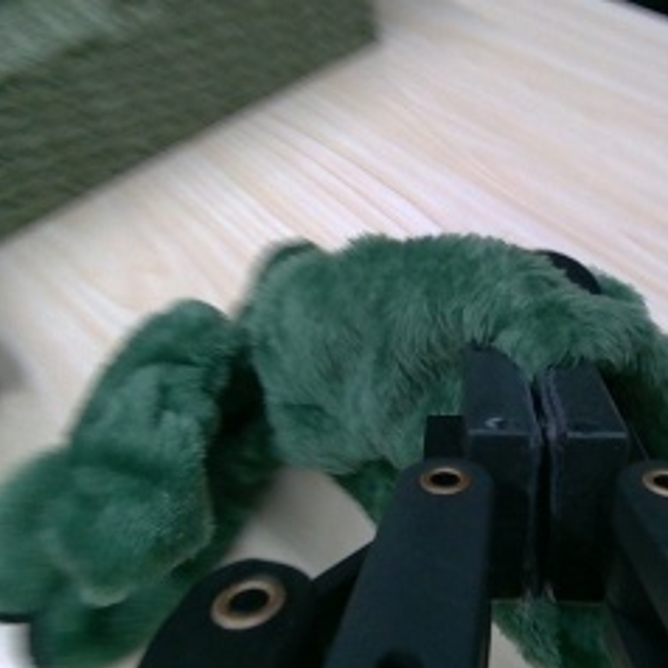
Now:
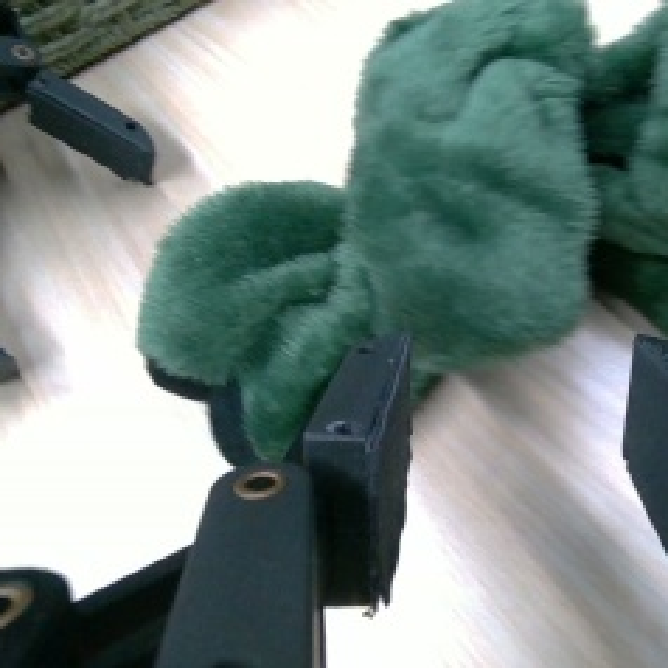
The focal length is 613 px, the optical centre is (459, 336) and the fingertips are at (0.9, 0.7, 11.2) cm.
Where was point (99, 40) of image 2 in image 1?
out of view
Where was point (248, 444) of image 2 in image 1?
[51, 657]
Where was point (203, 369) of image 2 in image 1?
[17, 603]
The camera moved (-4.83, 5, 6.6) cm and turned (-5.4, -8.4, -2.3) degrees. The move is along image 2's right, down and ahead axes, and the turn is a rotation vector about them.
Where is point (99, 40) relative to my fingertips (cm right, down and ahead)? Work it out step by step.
In image 1: out of view, so can't triangulate
Depth by eye ≈ 26.4 cm
Right of the camera ≈ -15.7 cm
Down from the camera ≈ -12.9 cm
Offset = (right, down, depth) - fingertips = (-15.7, -12.9, 26.4) - (0.9, 0.7, 11.2) = (-16.6, -13.6, 15.2) cm
Between the fingers? no
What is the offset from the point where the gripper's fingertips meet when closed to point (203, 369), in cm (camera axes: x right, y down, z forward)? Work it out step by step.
In image 1: (17, 603)
Lens distortion: small
With the camera's turn undone = (17, 603) rotated by (5.4, 8.4, 2.3) degrees = (145, 503)
Shift in y = 503 - 369 = 134 px
Pixels from centre = 503 - 336 = 167 px
Depth = (focal length * move down - pixels from centre * move ahead) / shift = (613 * 5 - 167 * 6.6) / 134 = (3065 - 1102.2) / 134 = 1962.8 / 134 = 14.6 cm
Right of the camera = (x - centre x) * depth / focal length = (203 - 459) * 14.6 / 613 = -6.1 cm
Down from the camera = (y - centre y) * depth / focal length = (369 - 336) * 14.6 / 613 = 0.8 cm
Offset = (right, down, depth) - fingertips = (-6.1, 0.8, 14.6) - (0.9, 0.7, 11.2) = (-7.0, 0.1, 3.4) cm
Between the fingers? no
